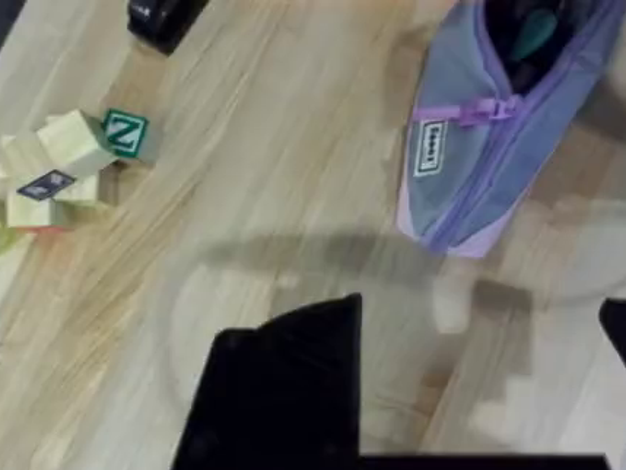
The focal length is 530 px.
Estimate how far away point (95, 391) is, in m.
0.380
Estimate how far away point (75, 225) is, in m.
0.389
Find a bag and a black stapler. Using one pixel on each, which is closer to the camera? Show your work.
Bag: at (491, 118), depth: about 31.1 cm
Black stapler: at (164, 29), depth: about 38.6 cm
Compare the depths: 31.1 < 38.6
Closer: bag
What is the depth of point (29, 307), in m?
0.384
